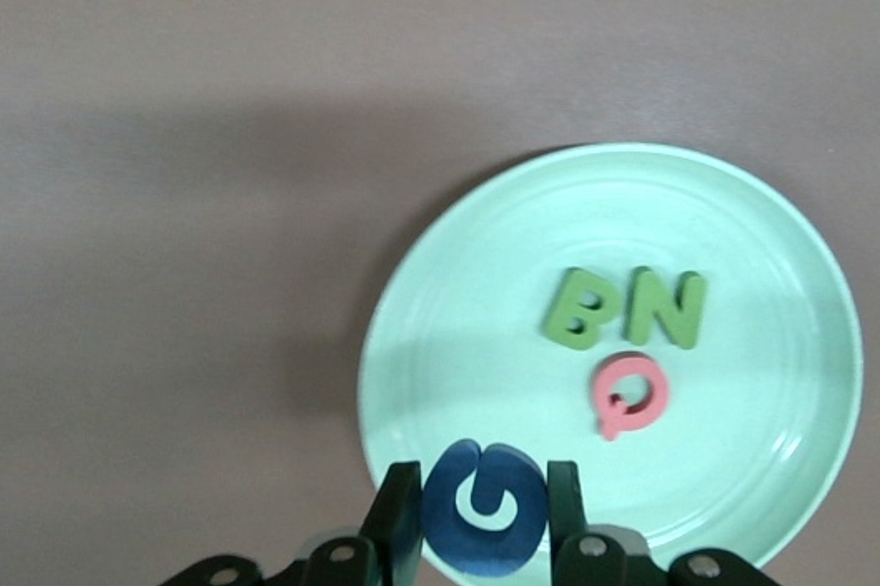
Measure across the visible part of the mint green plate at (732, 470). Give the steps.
True span ≈ 19.4 cm
Edge pixels: (393, 276), (858, 410)
Apparent span = sqrt((858 - 393)^2 + (410 - 276)^2) = 484 px
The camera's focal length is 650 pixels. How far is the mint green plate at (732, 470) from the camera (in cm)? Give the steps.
Depth = focal length * true span / apparent span = 650 * 19.4 / 484 = 26.1 cm
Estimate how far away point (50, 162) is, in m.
0.237
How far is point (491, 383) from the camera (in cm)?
26.2
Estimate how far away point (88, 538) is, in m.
0.264
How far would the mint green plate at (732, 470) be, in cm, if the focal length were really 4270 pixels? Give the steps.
Depth = focal length * true span / apparent span = 4270 * 19.4 / 484 = 171.2 cm
